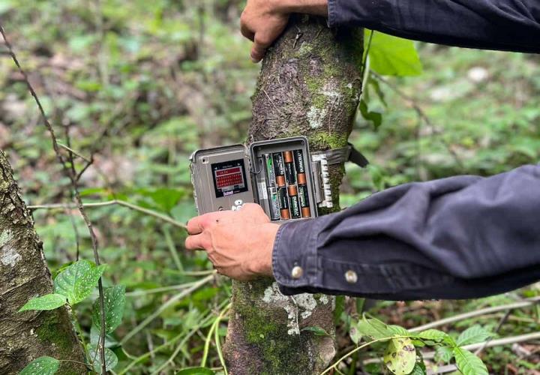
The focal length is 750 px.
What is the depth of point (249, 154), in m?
1.110
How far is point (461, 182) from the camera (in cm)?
90.4
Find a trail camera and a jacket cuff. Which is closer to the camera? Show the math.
Trail camera: at (262, 178), depth ≈ 111.9 cm
Jacket cuff: at (298, 253), depth ≈ 93.1 cm
Compare the depths: 93.1 < 111.9
Closer to the camera: jacket cuff
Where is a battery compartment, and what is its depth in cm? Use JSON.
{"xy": [283, 178], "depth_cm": 110.8}
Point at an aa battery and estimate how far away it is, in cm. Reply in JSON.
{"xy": [300, 166], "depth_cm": 110.3}
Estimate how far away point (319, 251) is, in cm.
92.1
